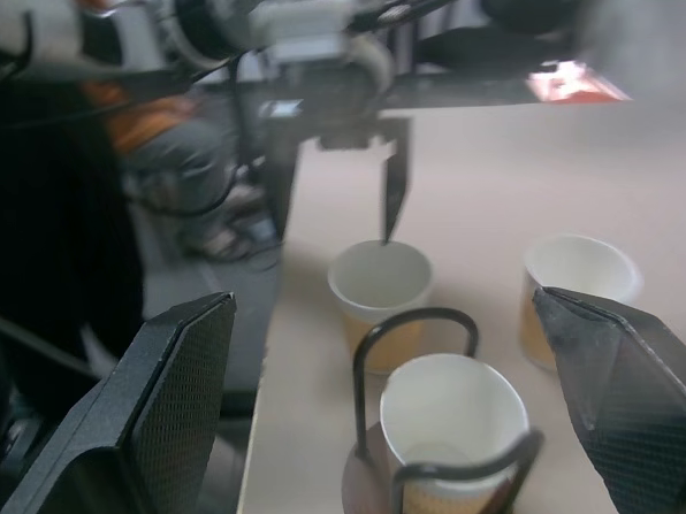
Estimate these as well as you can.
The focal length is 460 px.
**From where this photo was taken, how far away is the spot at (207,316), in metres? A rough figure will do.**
I'd estimate 0.08 metres.

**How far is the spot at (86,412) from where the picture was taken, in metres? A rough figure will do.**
It's 0.06 metres away.

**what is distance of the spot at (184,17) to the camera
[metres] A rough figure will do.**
Roughly 0.32 metres.

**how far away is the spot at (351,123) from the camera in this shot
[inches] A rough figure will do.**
Close to 11 inches.

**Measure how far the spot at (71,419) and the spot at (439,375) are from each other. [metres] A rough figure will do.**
~0.20 metres

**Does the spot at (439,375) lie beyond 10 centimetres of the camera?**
yes

